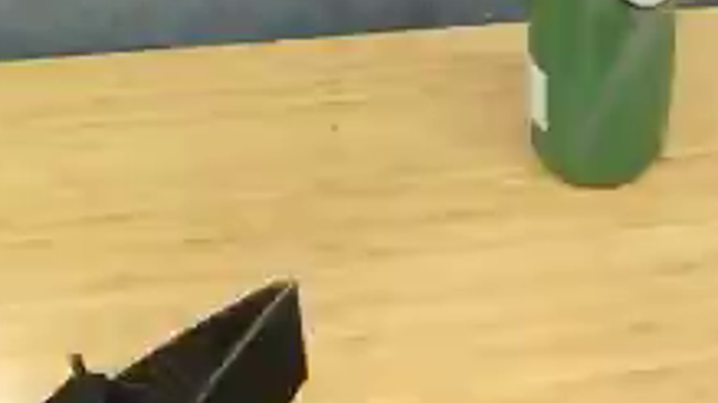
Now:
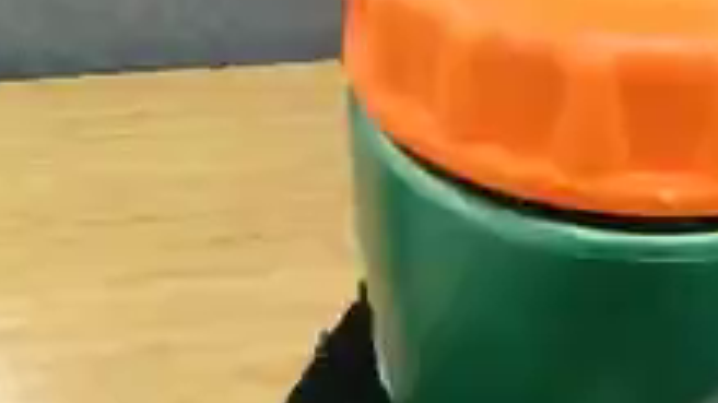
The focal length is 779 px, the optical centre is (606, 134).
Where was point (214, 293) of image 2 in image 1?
[190, 300]
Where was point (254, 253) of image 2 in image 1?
[233, 255]
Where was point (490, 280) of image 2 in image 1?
moved
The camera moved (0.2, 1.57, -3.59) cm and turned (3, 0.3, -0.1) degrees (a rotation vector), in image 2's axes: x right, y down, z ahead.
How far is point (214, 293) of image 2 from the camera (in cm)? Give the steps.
Match in image 1: (190, 300)
Lens distortion: small
Corrected for the turn = (190, 300) rotated by (-3, -0.3, 0.1) degrees = (179, 343)
Parallax in y = 343 - 293 = 50 px
Pixels from centre = 343 - 134 = 209 px
Depth = (focal length × move down - pixels from centre × move ahead) / parallax = (779 × 1.57 - 209 × (-3.59)) / 50 = (1223.03 - (-750.31)) / 50 = 1973.34 / 50 = 39.5 cm
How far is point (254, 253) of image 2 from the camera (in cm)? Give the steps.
Match in image 1: (233, 255)
Lens distortion: small
Corrected for the turn = (233, 255) rotated by (-3, -0.3, 0.1) degrees = (224, 297)
Parallax in y = 297 - 253 = 44 px
Pixels from centre = 297 - 134 = 163 px
Depth = (focal length × move down - pixels from centre × move ahead) / parallax = (779 × 1.57 - 163 × (-3.59)) / 44 = (1223.03 - (-585.17)) / 44 = 1808.2 / 44 = 41.1 cm
